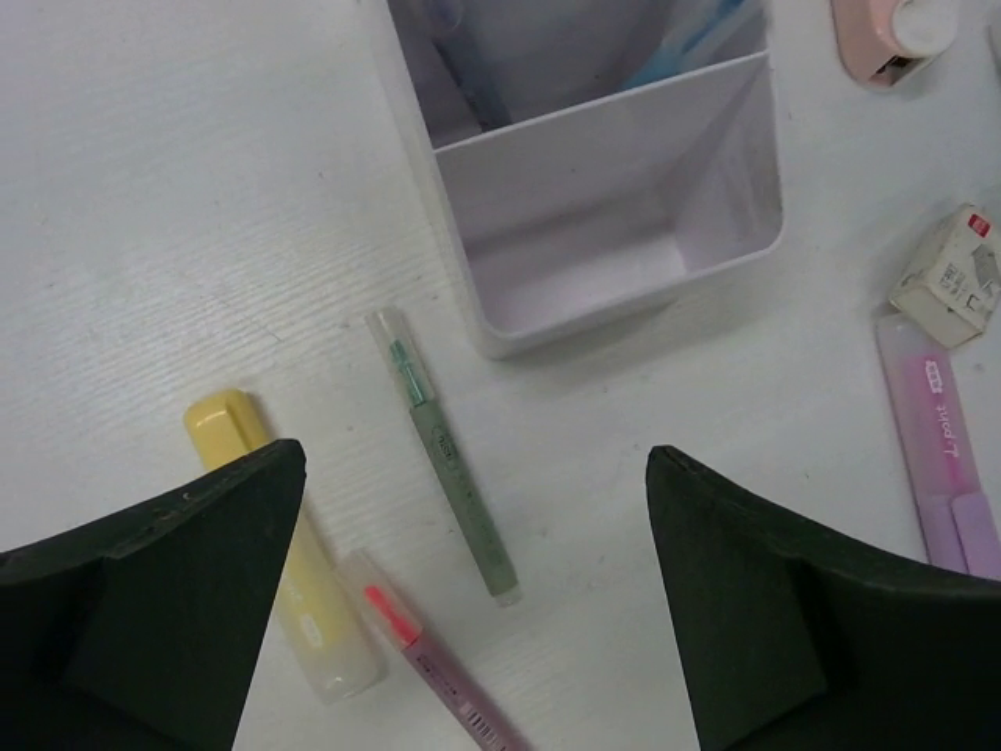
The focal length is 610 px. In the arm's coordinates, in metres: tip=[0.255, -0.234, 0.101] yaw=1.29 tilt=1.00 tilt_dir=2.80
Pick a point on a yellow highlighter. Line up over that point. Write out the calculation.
Yellow highlighter: pixel (318, 618)
Going straight down, the gripper lands at: (458, 453)
Offset right in the picture ≈ -0.050 m
Offset up in the picture ≈ -0.060 m
Picture right, in the arm's axes = (cos(yaw), sin(yaw)) = (cos(1.29), sin(1.29)) = (0.277, 0.961)
Picture up, in the arm's axes = (-sin(yaw), cos(yaw)) = (-0.961, 0.277)
Move = offset right · picture right + offset up · picture up = -0.050 · (0.277, 0.961) + (-0.060) · (-0.961, 0.277) = (0.044, -0.065) m
Goal = tip + move = (0.255, -0.234) + (0.044, -0.065) = (0.299, -0.299) m
Distance to move = √(0.044² + (-0.065)²) = 0.078 m
Lined up before moving (within 0.02 m)? 0.078 ≥ 0.02, so no
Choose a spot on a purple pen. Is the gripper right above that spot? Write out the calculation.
Purple pen: pixel (954, 507)
Going straight down, the gripper lands at: (458, 453)
Offset right in the picture ≈ 0.196 m
Offset up in the picture ≈ -0.019 m
Picture right, in the arm's axes = (cos(yaw), sin(yaw)) = (cos(1.29), sin(1.29)) = (0.277, 0.961)
Picture up, in the arm's axes = (-sin(yaw), cos(yaw)) = (-0.961, 0.277)
Move = offset right · picture right + offset up · picture up = 0.196 · (0.277, 0.961) + (-0.019) · (-0.961, 0.277) = (0.073, 0.183) m
Goal = tip + move = (0.255, -0.234) + (0.073, 0.183) = (0.328, -0.051) m
Distance to move = √(0.073² + 0.183²) = 0.197 m
Lined up (within 0.02 m)? 0.197 ≥ 0.02, so no
